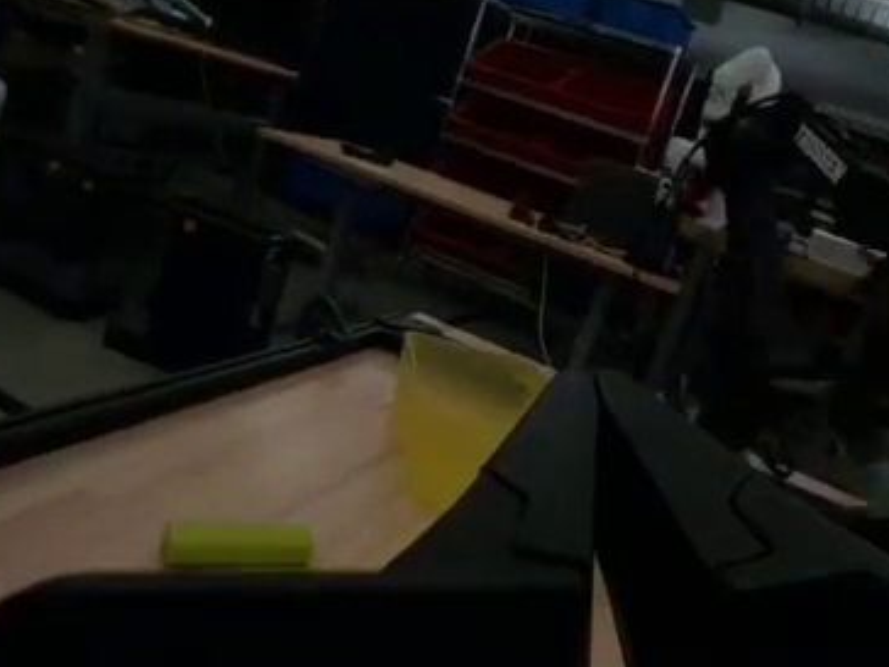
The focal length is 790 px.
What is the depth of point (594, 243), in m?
3.036
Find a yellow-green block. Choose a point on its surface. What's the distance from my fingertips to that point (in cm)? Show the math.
Where the fingertips would meet: pixel (594, 412), depth ≈ 11.0 cm
Yellow-green block: pixel (203, 546), depth ≈ 40.9 cm
Ahead = object depth - fingertip depth = 40.9 - 11.0 = 29.9 cm
Right of the fingertips ≈ -17.5 cm
Down from the fingertips ≈ 12.3 cm
Distance = √(ahead² + right² + down²) = √(29.9² + (-17.5)² + 12.3²) = 36.8 cm
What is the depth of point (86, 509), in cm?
42.3
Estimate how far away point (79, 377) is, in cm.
230.6
